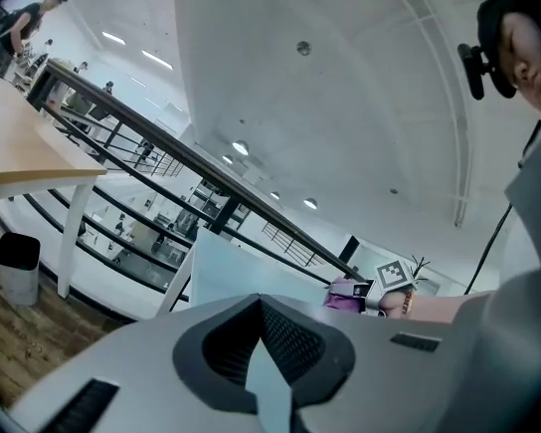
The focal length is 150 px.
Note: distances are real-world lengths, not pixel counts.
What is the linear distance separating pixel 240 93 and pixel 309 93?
1661 mm

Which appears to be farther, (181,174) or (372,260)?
(181,174)

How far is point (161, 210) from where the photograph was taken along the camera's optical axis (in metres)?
5.663

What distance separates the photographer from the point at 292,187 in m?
5.526

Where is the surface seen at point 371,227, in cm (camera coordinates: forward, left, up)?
(448.0, -333.2, -35.5)

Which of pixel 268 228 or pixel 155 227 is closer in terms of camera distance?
pixel 155 227

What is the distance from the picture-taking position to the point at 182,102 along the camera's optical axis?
349.2cm

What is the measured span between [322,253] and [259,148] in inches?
173.82

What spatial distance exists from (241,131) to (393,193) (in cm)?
452.9

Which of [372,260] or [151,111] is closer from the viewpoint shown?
[151,111]

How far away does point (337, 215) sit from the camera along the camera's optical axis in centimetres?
523.5

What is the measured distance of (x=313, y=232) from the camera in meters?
6.018

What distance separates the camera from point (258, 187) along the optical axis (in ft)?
22.574

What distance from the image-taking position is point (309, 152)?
3.695m

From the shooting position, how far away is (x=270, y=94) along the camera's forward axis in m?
2.684

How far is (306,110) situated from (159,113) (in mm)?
4271

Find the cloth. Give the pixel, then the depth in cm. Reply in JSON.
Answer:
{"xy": [340, 301], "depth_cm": 34.5}

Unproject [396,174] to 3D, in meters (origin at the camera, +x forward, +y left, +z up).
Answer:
(2.663, -2.701, 0.892)
